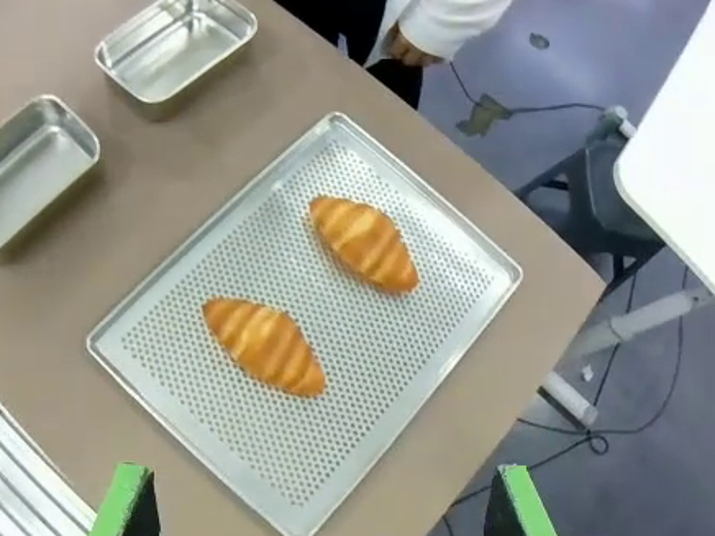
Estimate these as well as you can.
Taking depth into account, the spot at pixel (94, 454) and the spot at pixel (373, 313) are 13.2 inches apart.
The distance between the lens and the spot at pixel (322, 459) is 23.2 inches.
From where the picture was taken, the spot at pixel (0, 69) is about 26.0 inches away.
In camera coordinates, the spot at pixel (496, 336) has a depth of 26.5 inches.
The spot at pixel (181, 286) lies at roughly 24.3 inches from the camera.
